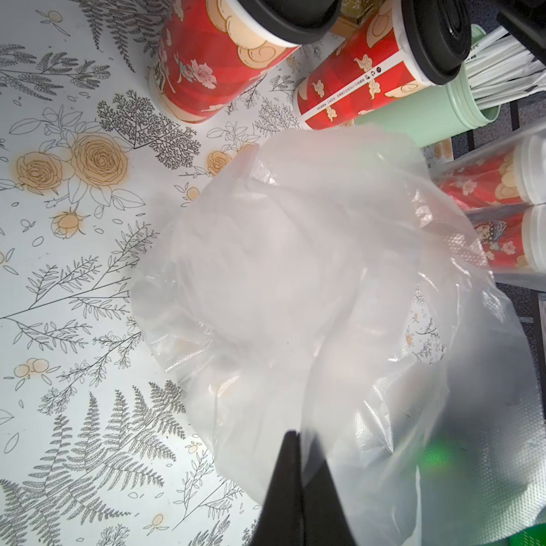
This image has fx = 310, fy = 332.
distance from camera to the glossy round black lid at (299, 16):
0.17 metres
shift to point the fingers at the glossy round black lid at (299, 16):
0.00 metres to the right, 0.13 metres up
